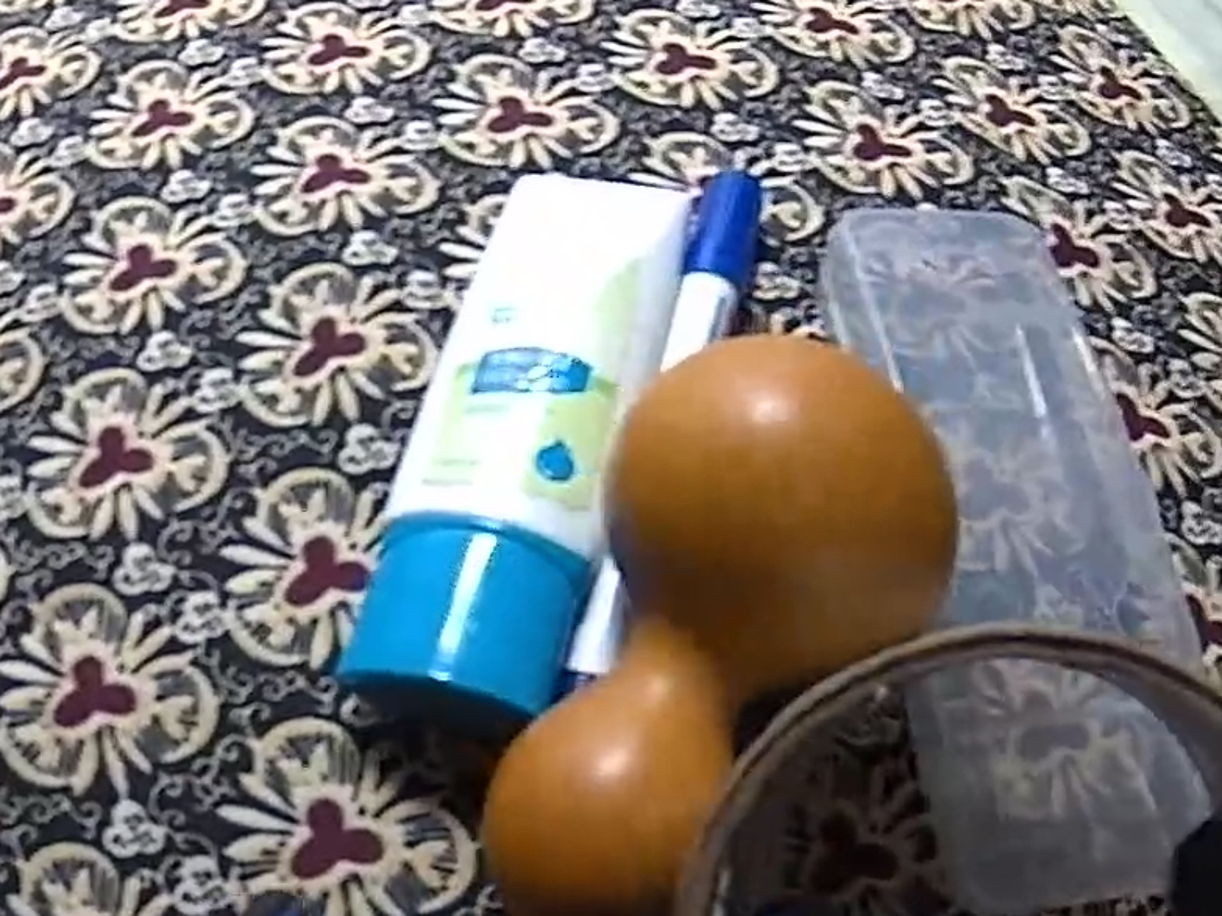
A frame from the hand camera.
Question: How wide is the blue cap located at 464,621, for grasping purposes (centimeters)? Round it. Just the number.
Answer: 3

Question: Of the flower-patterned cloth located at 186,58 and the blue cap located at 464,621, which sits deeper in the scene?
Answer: flower-patterned cloth

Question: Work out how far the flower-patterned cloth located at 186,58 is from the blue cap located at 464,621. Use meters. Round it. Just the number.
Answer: 0.19

